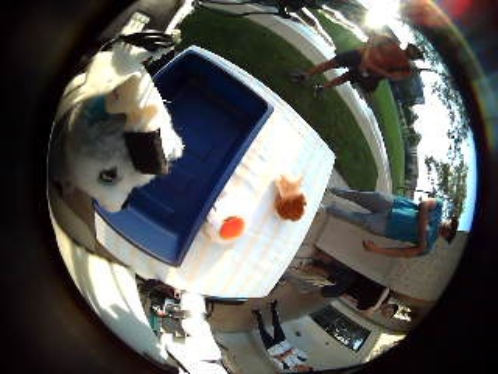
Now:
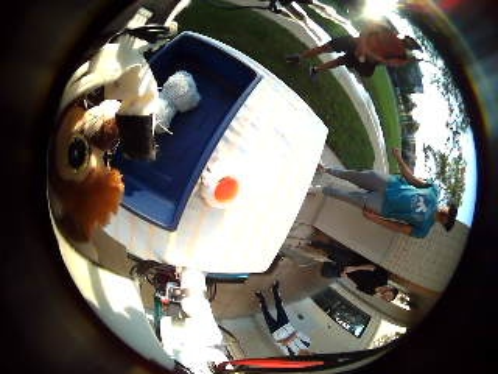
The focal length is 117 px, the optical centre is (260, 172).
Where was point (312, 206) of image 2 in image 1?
[314, 226]
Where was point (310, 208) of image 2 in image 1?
[313, 228]
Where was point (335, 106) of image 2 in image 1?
[338, 124]
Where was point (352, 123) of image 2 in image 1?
[355, 141]
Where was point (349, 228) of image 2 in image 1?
[351, 248]
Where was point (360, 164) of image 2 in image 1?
[362, 181]
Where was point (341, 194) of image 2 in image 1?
[345, 214]
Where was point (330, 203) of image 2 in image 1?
[333, 223]
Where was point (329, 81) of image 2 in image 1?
[333, 98]
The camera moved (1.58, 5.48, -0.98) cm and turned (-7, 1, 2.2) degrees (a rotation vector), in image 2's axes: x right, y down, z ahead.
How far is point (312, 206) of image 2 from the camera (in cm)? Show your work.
Same point in image 1: (314, 226)
Lens distortion: too large to triangulate
Depth by eye ≈ 164.1 cm
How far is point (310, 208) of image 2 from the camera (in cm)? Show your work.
Same point in image 1: (313, 228)
Lens distortion: too large to triangulate
Depth by eye ≈ 163.2 cm
